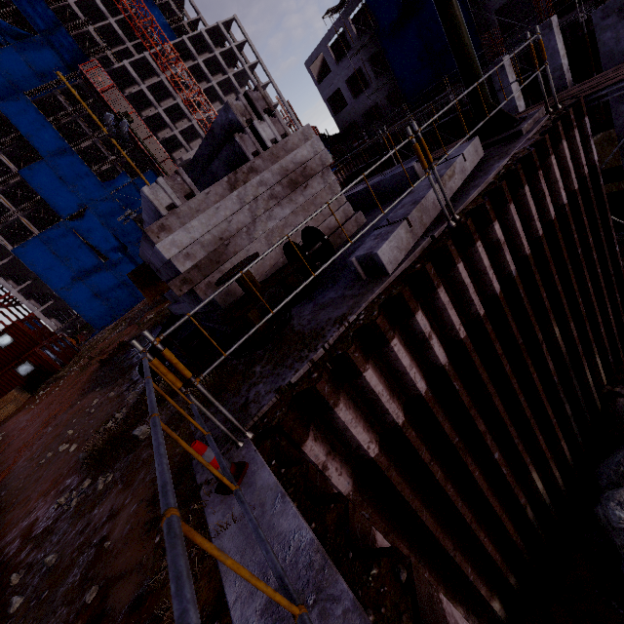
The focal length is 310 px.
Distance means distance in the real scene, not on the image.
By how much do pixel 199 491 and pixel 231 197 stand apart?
4.76m

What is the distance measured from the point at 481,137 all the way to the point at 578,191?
212cm

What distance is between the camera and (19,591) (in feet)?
10.7

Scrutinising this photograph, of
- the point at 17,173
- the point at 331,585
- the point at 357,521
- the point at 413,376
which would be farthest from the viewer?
the point at 17,173

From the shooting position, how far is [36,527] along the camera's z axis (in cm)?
424

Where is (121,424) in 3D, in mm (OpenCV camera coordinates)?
(-3162, 1868, 5176)

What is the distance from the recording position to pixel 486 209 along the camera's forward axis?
438cm

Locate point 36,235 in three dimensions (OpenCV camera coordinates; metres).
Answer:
(-40.72, -11.32, 46.12)

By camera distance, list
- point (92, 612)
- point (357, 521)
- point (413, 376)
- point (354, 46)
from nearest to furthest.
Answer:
point (357, 521)
point (92, 612)
point (413, 376)
point (354, 46)

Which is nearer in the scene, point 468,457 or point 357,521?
point 357,521

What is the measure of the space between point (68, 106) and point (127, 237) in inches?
830

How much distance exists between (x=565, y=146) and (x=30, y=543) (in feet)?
32.5

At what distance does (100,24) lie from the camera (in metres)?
53.4

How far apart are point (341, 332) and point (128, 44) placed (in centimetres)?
7744

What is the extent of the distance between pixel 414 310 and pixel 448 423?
5.60ft

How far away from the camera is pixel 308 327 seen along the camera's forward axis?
4.34 meters

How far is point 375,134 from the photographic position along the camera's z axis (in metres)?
36.7

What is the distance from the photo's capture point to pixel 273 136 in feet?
19.9

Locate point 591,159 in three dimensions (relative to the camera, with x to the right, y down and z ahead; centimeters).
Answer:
(535, -292, 598)

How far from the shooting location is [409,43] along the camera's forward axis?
91.3 ft

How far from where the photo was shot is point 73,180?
47938mm

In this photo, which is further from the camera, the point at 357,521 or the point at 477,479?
the point at 477,479

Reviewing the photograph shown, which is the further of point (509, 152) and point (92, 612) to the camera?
point (509, 152)
